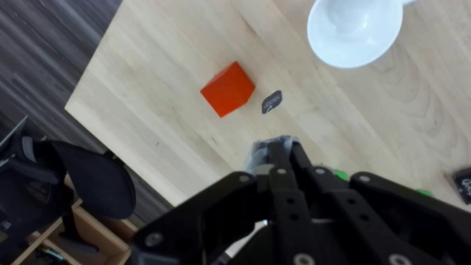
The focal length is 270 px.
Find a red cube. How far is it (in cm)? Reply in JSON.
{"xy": [228, 90], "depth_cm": 36.9}
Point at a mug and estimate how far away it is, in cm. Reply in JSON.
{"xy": [353, 33], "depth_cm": 25.3}
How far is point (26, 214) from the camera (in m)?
1.583
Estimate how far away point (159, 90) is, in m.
0.477
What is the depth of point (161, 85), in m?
0.470
